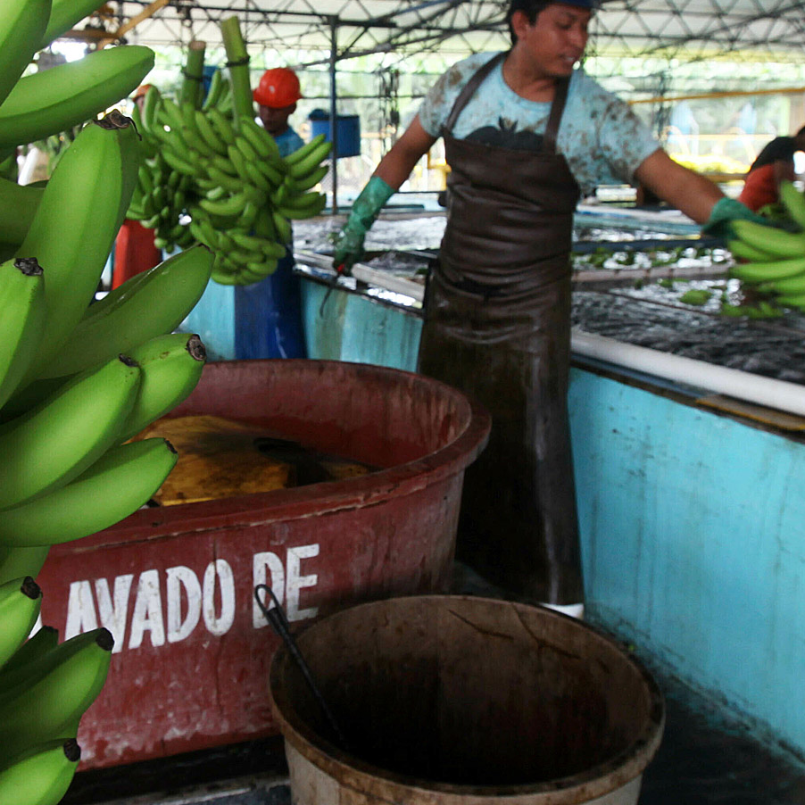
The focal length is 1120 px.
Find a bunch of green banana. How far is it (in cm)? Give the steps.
Location: (225, 174)
Edge pixels: (192, 58), (265, 277)
Size in pixels = √((265 - 192)² + (277 - 58)²) = 231 px
Actual size ≈ 65.1 cm
Distance = focal length × actual size / size in pixels = 1120 × 65.1 / 231 = 315.6 cm
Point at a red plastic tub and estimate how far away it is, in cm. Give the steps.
Location: (263, 540)
Edge pixels: (80, 727), (455, 388)
Size in pixels = √((455 - 80)² + (727 - 388)²) = 506 px
Actual size ≈ 84.1 cm
Distance = focal length × actual size / size in pixels = 1120 × 84.1 / 506 = 186.2 cm
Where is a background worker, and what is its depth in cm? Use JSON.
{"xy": [522, 254], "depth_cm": 261.1}
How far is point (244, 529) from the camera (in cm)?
179.1
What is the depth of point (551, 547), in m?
2.67
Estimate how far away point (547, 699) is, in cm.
187.4
